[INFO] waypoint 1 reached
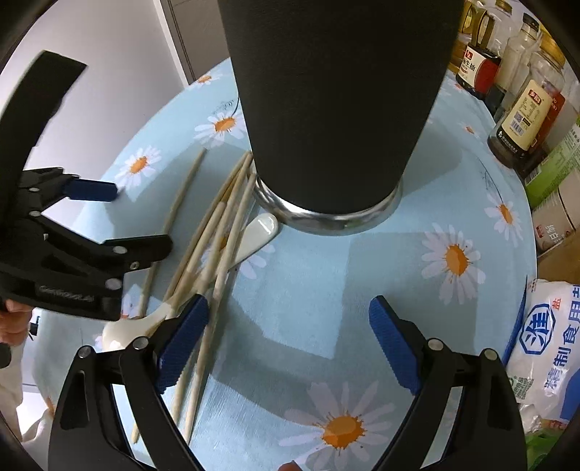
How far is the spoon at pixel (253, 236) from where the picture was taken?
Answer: 5.4 inches
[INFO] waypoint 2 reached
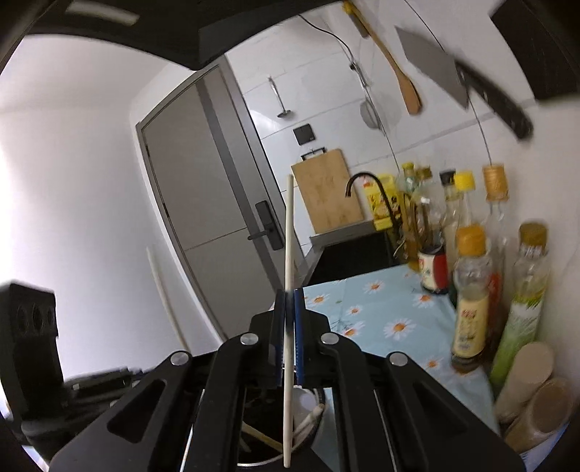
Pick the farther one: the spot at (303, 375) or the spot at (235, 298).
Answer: The spot at (235, 298)
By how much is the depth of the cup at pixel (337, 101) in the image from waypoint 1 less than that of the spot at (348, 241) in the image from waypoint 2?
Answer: 37.1 inches
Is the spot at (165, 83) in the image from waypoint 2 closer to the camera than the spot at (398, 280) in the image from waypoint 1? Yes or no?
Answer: No
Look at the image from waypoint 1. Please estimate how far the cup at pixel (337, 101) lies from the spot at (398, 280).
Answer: 4.1 inches
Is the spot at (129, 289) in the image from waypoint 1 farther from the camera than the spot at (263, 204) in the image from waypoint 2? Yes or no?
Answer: No
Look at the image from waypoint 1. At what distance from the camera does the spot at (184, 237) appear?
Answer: 5.6 inches
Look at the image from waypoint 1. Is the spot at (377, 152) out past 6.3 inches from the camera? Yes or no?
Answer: No
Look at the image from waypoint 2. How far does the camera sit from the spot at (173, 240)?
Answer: 58.0 inches
